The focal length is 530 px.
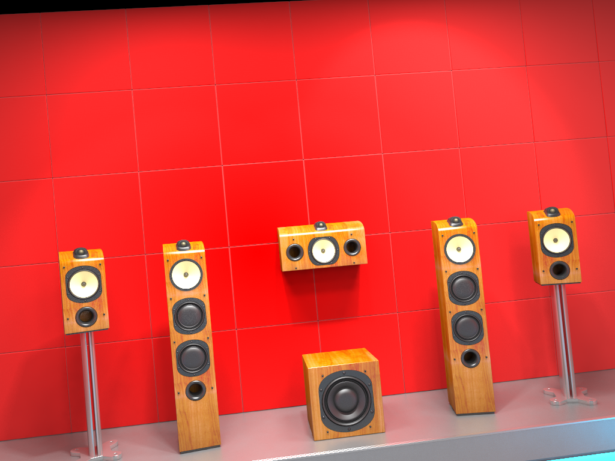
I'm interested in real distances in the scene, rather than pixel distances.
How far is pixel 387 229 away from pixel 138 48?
6.17 feet

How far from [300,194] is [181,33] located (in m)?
1.22

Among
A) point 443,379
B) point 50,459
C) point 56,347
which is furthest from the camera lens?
point 443,379

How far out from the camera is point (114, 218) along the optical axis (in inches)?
125

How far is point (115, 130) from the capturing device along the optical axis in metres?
3.20

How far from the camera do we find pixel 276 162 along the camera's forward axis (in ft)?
10.8

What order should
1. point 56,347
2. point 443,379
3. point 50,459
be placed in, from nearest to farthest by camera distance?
point 50,459 < point 56,347 < point 443,379

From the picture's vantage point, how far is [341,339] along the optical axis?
3.27 m

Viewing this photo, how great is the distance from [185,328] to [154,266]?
0.67 metres

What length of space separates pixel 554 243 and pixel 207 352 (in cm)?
192

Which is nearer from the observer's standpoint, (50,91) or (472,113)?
(50,91)

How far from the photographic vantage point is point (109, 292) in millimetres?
3159

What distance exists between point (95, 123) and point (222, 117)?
0.75 m

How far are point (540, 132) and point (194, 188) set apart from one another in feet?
7.33

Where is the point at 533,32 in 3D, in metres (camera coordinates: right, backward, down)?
(1.47, -3.47, -1.29)

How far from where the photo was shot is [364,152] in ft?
10.9

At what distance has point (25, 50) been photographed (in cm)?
317

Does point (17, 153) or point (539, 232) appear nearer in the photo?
point (539, 232)

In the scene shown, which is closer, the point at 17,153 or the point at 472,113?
the point at 17,153

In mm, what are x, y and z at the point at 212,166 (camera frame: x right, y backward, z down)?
(-580, -3244, -390)

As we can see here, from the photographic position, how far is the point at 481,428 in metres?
2.59

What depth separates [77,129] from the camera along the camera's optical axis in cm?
318

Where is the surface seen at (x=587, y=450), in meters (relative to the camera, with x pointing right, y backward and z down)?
(1.35, -2.57, 1.06)
